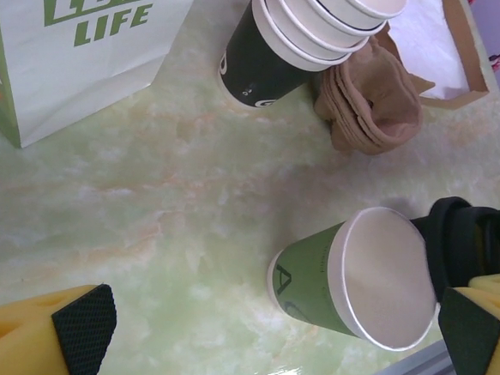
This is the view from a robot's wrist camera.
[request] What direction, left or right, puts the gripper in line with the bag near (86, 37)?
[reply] Left.
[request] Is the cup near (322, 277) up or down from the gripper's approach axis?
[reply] Down.
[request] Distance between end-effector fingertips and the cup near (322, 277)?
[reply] 5.0 inches.
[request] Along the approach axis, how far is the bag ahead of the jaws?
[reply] 4.3 inches.
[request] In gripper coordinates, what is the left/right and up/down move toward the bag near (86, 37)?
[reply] Left: 3.8 inches; up: 2.0 inches.
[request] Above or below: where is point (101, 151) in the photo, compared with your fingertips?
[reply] Above.
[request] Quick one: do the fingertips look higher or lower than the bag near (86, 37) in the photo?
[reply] Lower.
